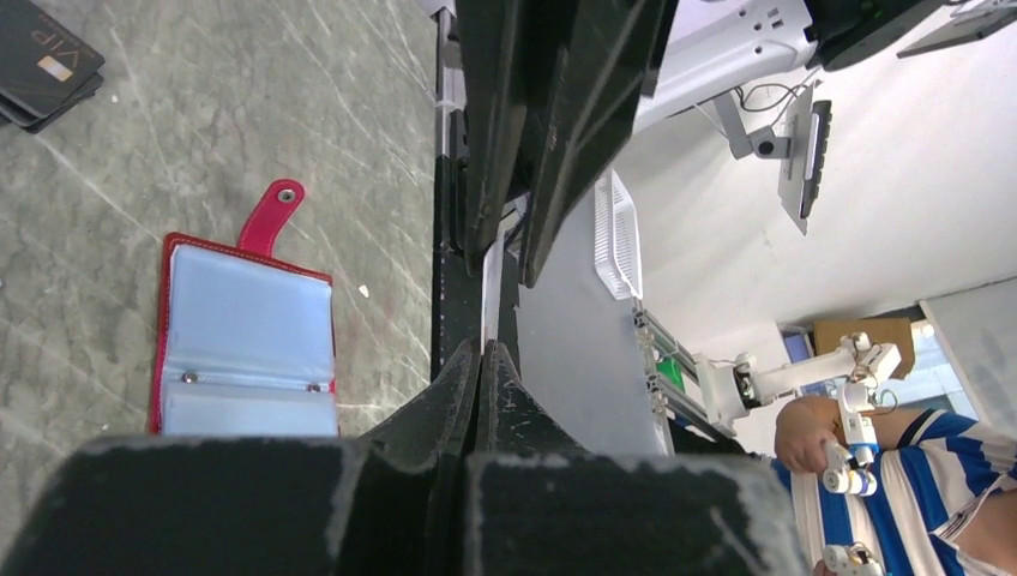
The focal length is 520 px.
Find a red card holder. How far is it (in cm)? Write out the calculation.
Position in the image: (245, 347)
Opposite edges: (158, 307), (330, 307)
Apparent span = 330 − 158 = 172 px
Real span ≈ 9.8 cm
Depth = focal length × real span / apparent span = 520 × 9.8 / 172 = 29.6 cm
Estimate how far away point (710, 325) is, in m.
2.238
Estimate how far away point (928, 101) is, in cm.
113.9
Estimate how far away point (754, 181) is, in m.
1.348
